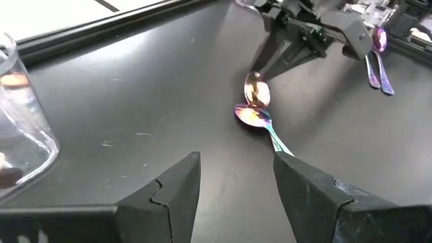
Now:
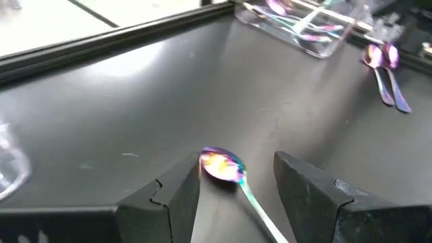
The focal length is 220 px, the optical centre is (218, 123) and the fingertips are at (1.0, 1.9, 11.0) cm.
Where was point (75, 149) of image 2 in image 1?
[95, 130]
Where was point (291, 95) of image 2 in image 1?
[286, 78]
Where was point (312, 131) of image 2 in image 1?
[306, 112]
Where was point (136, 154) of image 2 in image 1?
[150, 133]
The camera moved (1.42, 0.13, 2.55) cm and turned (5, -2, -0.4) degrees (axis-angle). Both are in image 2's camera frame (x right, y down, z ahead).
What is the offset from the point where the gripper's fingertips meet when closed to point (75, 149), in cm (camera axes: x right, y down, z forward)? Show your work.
In image 1: (95, 130)
Lens distortion: small
Without the rotation = (95, 130) rotated by (-5, 2, 0.4) degrees = (104, 148)
Parallax in x = 104 - 75 = 29 px
Pixels from centre = 104 - 218 = -114 px
Depth = (focal length * move right - pixels from centre * move ahead) / parallax = (220 * 1.42 - (-114) * 2.55) / 29 = (312.4 - (-290.7)) / 29 = 603.1 / 29 = 20.8 cm
Right of the camera ~ -13.7 cm
Down from the camera ~ 2.5 cm
From the fingertips = (right, down, depth) - fingertips = (-13.7, 2.5, 20.8) - (1.0, 1.9, 11.0) = (-14.7, 0.6, 9.8) cm
Between the fingers? no
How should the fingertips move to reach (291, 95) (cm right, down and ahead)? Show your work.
In image 1: (286, 78)
Lens distortion: small
Without the rotation = (286, 78) rotated by (-5, 2, 0.4) degrees = (294, 98)
Parallax in x = 294 - 291 = 3 px, too small to triangulate
Depth by eye ~ 31.5 cm
Right of the camera = (x - centre x) * depth / focal length = (291 - 218) * 31.5 / 220 = 10.5 cm
Down from the camera = (y - centre y) * depth / focal length = (95 - 123) * 31.5 / 220 = -4.0 cm
From the fingertips = (right, down, depth) - fingertips = (10.5, -4.0, 31.5) - (1.0, 1.9, 11.0) = (9.5, -5.9, 20.5) cm
Between the fingers? no
